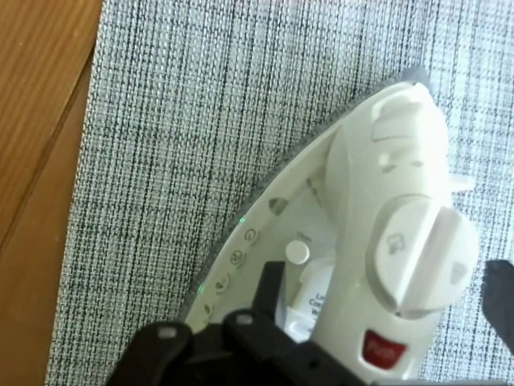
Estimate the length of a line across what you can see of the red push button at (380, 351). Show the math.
True size ≈ 1.0 cm
Opposite edges: (363, 344), (399, 359)
Size in the image = √((399 - 363)² + (359 - 344)²) = 39 px
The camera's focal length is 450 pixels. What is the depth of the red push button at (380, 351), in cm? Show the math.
Distance from the camera = focal length × true size / size in the image = 450 × 1.0 / 39 = 11.5 cm
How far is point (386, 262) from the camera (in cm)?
12.2
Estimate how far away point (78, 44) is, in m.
0.225
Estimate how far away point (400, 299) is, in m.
0.119
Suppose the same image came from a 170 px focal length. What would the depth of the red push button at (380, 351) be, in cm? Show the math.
Distance from the camera = focal length × true size / size in the image = 170 × 1.0 / 39 = 4.4 cm
